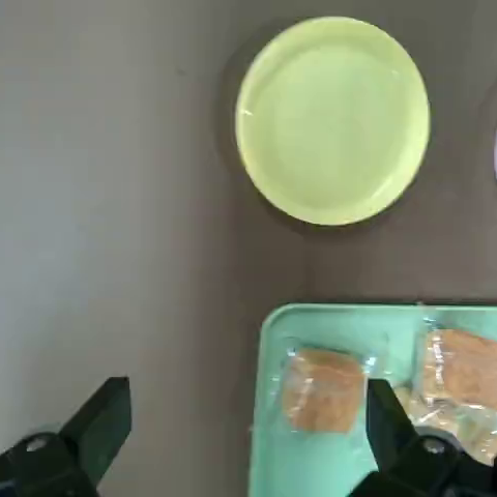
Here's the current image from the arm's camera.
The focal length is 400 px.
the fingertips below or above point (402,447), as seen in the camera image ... Above.
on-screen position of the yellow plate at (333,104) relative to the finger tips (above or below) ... Above.
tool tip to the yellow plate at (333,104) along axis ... 25.0 cm.
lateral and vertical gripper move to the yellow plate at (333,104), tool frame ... 6.3 cm to the right, then 16.4 cm up.
